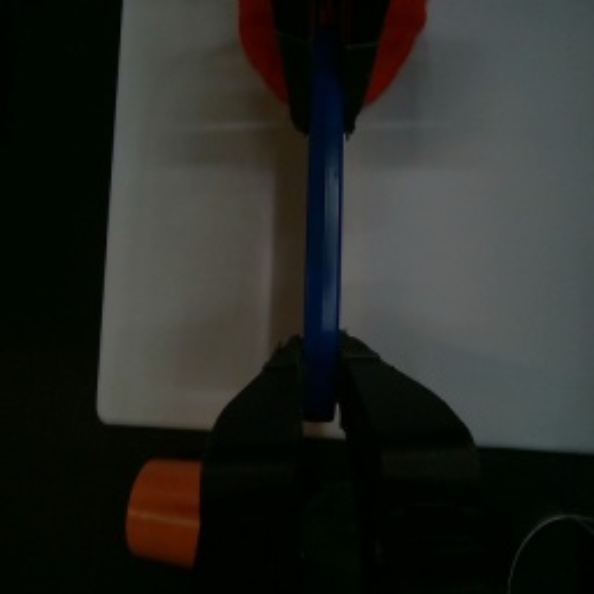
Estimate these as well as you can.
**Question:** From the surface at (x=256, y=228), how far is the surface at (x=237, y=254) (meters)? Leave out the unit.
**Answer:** 0.015

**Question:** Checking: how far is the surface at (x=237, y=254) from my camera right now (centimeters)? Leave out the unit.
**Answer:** 20.6

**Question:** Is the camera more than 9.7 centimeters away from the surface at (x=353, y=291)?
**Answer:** Yep.

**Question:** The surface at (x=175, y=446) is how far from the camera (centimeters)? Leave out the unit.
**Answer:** 19.8

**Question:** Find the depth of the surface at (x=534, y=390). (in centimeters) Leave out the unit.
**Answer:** 17.8

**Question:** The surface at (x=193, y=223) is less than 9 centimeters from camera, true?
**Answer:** Nope.

